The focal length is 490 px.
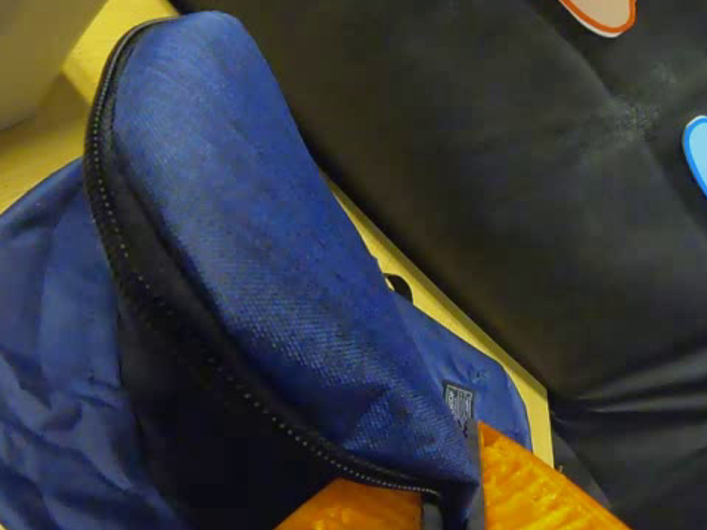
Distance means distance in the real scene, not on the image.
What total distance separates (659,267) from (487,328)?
0.771ft

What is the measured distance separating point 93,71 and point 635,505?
3.308 ft

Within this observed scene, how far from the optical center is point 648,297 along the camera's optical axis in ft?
1.567

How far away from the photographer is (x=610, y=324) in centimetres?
51.9

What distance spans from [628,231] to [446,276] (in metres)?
0.223

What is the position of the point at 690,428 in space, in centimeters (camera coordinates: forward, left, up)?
(56.4, -50.3, -31.3)

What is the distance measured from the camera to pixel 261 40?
0.479m

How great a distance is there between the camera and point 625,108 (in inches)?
14.60

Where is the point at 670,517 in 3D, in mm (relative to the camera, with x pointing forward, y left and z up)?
(551, -483, -503)

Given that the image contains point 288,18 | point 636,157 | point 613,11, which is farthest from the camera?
point 288,18

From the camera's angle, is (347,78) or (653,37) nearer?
(653,37)

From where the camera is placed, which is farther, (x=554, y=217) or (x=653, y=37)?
(x=554, y=217)

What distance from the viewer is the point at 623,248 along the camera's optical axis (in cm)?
45.6

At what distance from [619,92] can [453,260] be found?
0.932ft

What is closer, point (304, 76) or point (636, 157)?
point (636, 157)

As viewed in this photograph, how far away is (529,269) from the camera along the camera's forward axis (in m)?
0.514

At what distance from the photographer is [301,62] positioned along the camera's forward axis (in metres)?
0.474

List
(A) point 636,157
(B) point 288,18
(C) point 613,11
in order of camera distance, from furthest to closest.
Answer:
(B) point 288,18 > (A) point 636,157 > (C) point 613,11

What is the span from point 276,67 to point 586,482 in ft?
2.780

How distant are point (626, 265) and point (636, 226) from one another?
56 mm

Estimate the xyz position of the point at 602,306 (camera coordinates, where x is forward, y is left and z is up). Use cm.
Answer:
(50.7, -29.4, -6.2)

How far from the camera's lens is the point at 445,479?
0.105m

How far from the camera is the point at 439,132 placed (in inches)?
18.08
